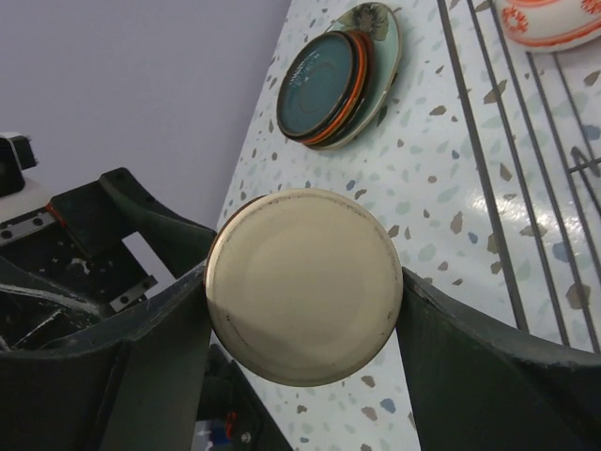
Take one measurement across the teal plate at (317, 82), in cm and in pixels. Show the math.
Physical size ≈ 14.1 cm
Edge pixels: (289, 137), (343, 36)
Apparent size = √((343 − 289)² + (137 − 36)²) = 115 px
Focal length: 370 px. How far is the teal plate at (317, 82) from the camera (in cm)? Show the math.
Depth = focal length × physical size ÷ apparent size = 370 × 14.1 ÷ 115 = 45.4 cm
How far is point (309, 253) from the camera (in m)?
0.118
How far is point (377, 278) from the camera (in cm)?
11.9
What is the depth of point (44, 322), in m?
0.208
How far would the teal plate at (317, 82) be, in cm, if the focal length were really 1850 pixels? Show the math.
Depth = focal length × physical size ÷ apparent size = 1850 × 14.1 ÷ 115 = 226.8 cm
